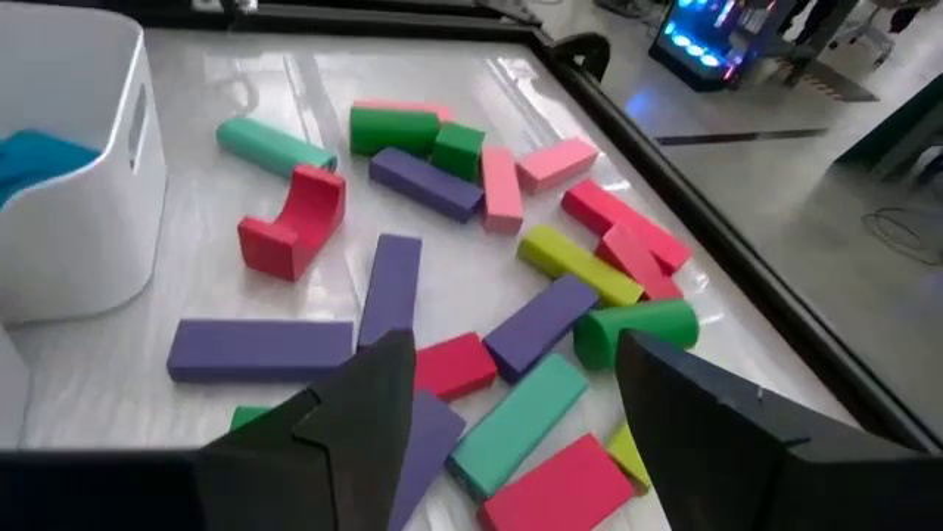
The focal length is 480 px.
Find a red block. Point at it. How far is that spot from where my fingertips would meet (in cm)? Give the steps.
Where the fingertips would meet: at (518, 346), depth ~ 10.9 cm
Red block: at (453, 363), depth ~ 22.8 cm
Ahead = object depth - fingertip depth = 22.8 - 10.9 = 11.9 cm
Right of the fingertips ~ -2.0 cm
Down from the fingertips ~ 2.8 cm
Distance = sqrt(ahead**2 + right**2 + down**2) = sqrt(11.9**2 + (-2.0)**2 + 2.8**2) = 12.4 cm
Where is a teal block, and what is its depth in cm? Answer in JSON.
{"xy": [519, 421], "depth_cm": 21.8}
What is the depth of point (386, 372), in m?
0.080
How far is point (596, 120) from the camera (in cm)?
44.9
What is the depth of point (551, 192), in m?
0.360
